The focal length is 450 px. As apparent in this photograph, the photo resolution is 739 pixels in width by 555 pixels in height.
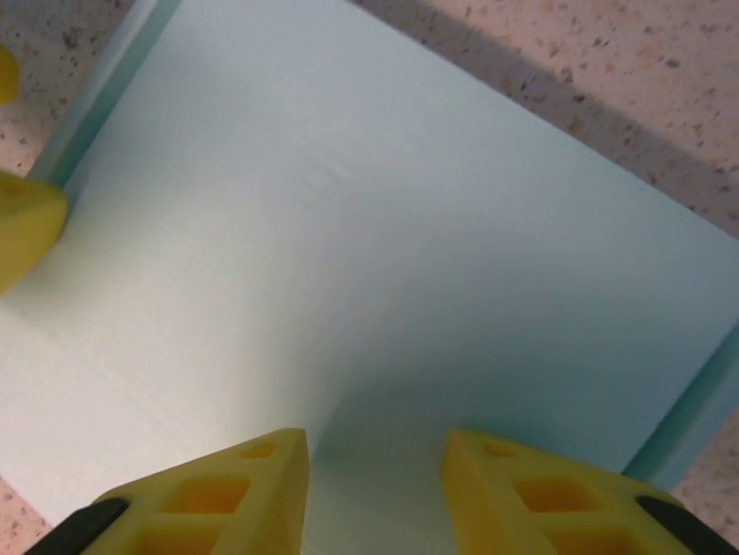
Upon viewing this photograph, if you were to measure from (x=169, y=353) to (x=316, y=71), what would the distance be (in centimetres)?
7.5

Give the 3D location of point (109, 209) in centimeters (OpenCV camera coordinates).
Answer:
(-6.5, -1.8, 11.1)

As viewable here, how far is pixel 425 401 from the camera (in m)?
0.097

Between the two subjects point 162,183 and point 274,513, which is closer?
point 274,513

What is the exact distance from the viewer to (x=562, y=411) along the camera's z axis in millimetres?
92

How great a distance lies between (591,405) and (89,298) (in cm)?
11.9

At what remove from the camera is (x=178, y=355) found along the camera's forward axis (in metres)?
0.107

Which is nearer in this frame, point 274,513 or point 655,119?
point 274,513

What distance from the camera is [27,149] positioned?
16.0 centimetres

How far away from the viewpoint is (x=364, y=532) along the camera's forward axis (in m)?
0.098

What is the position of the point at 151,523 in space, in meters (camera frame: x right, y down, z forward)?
(-0.029, 0.031, 0.059)

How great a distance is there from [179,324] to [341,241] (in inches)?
1.73

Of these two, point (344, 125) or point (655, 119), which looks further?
point (655, 119)

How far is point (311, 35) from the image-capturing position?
0.103 metres

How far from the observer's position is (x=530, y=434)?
3.65 inches

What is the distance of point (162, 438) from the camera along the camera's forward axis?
10.8 centimetres
